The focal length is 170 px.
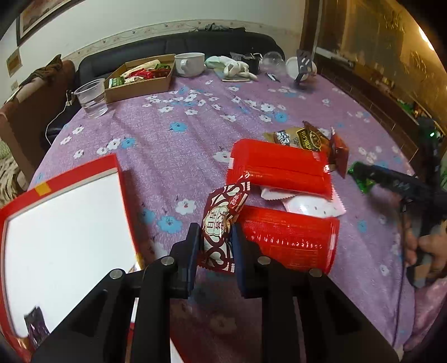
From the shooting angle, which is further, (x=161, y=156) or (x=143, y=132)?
(x=143, y=132)

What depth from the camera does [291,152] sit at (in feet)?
0.55

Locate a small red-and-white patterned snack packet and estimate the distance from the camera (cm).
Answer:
(220,223), 11.4 cm

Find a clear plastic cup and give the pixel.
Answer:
(92,96)

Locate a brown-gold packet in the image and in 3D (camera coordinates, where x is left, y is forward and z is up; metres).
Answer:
(304, 137), at (-0.110, 0.186, 0.056)

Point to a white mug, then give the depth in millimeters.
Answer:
(189, 64), 370 millimeters

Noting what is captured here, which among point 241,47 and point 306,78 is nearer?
point 306,78

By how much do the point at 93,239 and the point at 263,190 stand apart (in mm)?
177

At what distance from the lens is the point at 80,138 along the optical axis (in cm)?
23.6

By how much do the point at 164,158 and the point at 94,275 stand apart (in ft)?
0.52

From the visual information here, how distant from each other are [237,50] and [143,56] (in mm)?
750

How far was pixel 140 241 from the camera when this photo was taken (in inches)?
5.62

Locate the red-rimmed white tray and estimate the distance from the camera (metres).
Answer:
(120, 178), 0.161 metres

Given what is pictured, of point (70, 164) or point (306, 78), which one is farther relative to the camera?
point (306, 78)

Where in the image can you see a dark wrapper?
(36,329)

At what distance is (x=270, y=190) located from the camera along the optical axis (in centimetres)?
16.1

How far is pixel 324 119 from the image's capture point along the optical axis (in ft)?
0.97

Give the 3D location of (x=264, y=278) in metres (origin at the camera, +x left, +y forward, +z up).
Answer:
(-0.022, 0.068, -0.043)

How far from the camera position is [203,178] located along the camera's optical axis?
0.19 meters

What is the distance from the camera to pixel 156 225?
0.507 feet

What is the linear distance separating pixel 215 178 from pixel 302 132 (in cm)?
12.3

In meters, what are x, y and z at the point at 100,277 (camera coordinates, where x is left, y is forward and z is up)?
(0.102, 0.112, -0.084)

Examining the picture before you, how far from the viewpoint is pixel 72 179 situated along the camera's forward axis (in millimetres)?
160
